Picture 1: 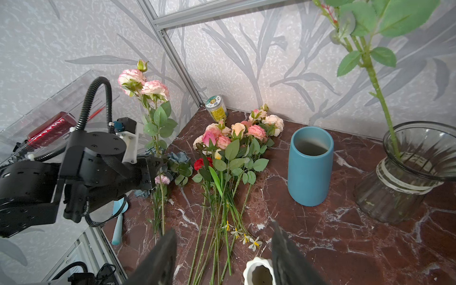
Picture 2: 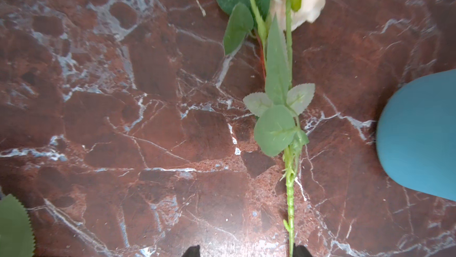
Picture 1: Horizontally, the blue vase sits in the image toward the right.
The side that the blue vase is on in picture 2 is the right.
